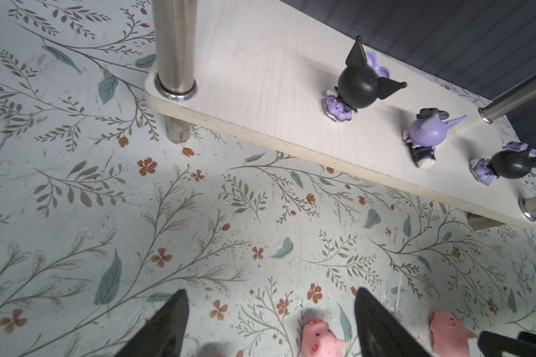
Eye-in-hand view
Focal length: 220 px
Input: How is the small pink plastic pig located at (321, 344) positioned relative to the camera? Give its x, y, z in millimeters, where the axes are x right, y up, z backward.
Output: (40, -125, -173)
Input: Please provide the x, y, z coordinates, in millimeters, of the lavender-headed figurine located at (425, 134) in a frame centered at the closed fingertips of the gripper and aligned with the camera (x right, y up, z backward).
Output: (163, 93, -132)
